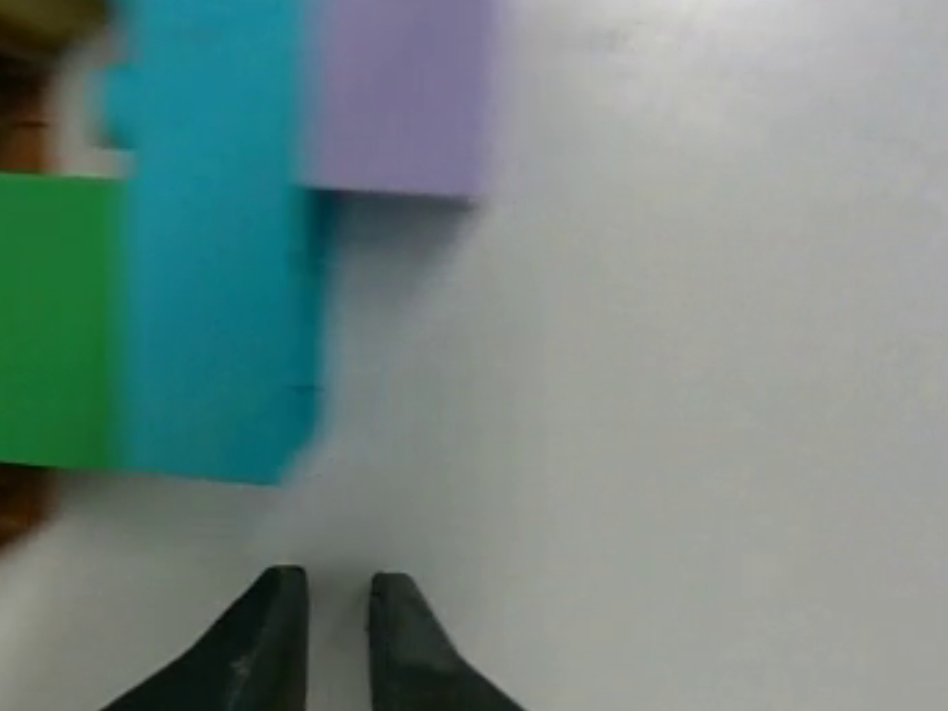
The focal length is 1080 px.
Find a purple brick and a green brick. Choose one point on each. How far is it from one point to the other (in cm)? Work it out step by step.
Purple brick: pixel (398, 108), depth ~ 10.8 cm
Green brick: pixel (34, 238), depth ~ 11.5 cm
Gap in the image plane ~ 4.0 cm
Depth gap = 11.5 - 10.8 = 0.7 cm
Total distance = sqrt(gap in the image plane**2 + depth gap**2) = sqrt(4.0**2 + 0.7**2) = 4.1 cm
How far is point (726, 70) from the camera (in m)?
0.13
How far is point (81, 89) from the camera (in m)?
0.14
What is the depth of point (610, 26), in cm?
13.4
